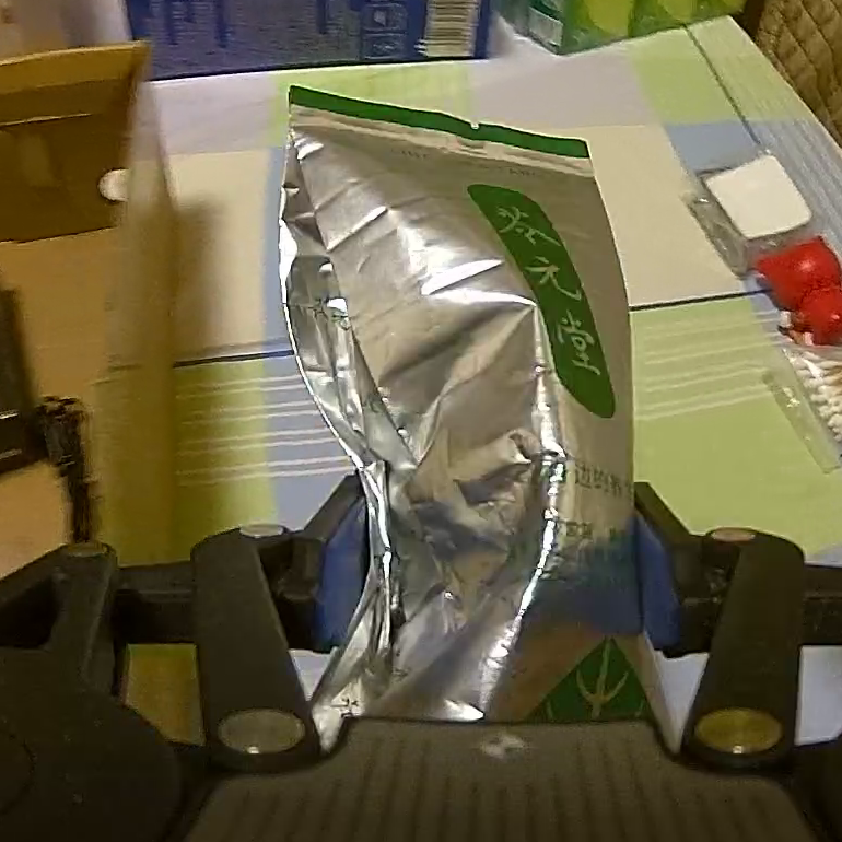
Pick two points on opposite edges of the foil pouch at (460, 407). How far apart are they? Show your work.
Real span ≈ 5.5 cm
Opposite edges: (326, 418), (630, 395)
Span in pixels = √((630 - 326)² + (418 - 395)²) = 305 px
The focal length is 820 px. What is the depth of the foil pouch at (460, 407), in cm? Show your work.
Distance = focal length × real span / span in pixels = 820 × 5.5 / 305 = 14.8 cm
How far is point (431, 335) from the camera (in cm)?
14.2
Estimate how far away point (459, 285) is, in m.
0.144
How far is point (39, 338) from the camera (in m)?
0.400
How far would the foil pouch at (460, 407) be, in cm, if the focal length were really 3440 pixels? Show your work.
Distance = focal length × real span / span in pixels = 3440 × 5.5 / 305 = 62.0 cm
